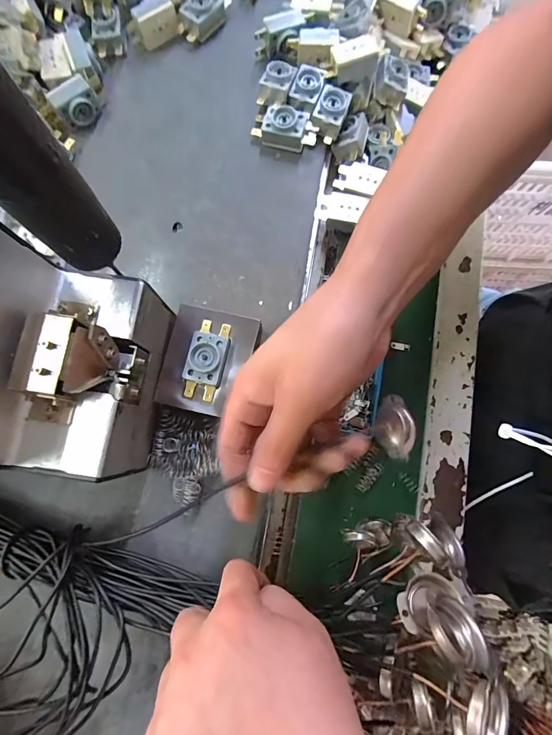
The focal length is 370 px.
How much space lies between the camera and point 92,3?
0.337 m

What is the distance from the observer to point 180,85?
0.356m

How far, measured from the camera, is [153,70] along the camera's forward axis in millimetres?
356

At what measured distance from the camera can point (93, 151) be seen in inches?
13.45

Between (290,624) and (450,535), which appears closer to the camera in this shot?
(290,624)

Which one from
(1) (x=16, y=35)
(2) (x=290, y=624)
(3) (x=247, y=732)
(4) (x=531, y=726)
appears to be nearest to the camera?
(3) (x=247, y=732)

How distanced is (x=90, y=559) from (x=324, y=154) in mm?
380

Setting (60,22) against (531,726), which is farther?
(531,726)

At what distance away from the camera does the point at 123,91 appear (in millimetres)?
352

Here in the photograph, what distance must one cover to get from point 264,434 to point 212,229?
0.215 m

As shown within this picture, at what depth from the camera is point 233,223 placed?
13.02 inches

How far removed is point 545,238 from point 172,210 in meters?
0.755

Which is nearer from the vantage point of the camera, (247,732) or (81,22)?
(247,732)

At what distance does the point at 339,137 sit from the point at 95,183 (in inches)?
9.01

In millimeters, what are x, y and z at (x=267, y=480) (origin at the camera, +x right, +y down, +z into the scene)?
(-5, 60, 195)

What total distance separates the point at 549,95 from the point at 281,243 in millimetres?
197

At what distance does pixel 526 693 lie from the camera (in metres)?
0.687

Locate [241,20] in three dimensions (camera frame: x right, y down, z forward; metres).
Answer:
(-0.034, -0.347, 0.369)

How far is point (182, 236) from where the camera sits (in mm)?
329

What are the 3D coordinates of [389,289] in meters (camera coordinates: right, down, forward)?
(0.061, -0.041, 0.197)

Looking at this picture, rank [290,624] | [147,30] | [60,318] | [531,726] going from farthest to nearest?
[531,726], [147,30], [60,318], [290,624]

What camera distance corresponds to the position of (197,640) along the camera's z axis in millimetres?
166

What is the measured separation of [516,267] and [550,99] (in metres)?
0.718
